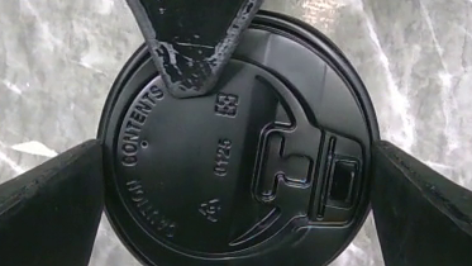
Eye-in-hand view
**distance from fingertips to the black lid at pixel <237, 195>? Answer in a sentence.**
From the end effector fingertips to the black lid at pixel <237, 195> it is 1.3 centimeters.

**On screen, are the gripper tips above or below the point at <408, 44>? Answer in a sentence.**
In the photo, the gripper tips are below the point at <408, 44>.

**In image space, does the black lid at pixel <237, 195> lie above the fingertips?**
No.

